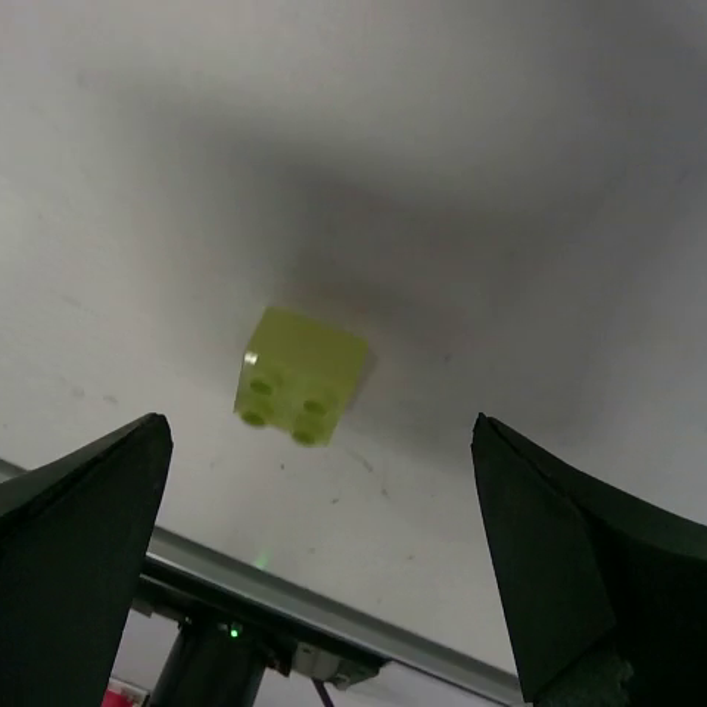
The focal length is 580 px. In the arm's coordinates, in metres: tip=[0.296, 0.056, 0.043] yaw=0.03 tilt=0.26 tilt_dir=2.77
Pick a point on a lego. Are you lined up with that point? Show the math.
Lego: pixel (301, 374)
Going straight down, the gripper lands at: (336, 381)
Error right in the picture ≈ -0.010 m
Error up in the picture ≈ 0.002 m
Picture right, in the arm's axes = (cos(yaw), sin(yaw)) = (cos(0.03), sin(0.03)) = (1.000, 0.030)
Picture up, in the arm's axes = (-sin(yaw), cos(yaw)) = (-0.030, 1.000)
Move = error right × picture right + error up × picture up = -0.010 × (1.000, 0.030) + 0.002 × (-0.030, 1.000) = (-0.010, 0.002) m
New position = tip + move = (0.296, 0.056) + (-0.010, 0.002) = (0.286, 0.058) m
Length of the move = √((-0.010)² + 0.002²) = 0.010 m
Lined up (within 0.02 m)? 0.010 < 0.02, so yes
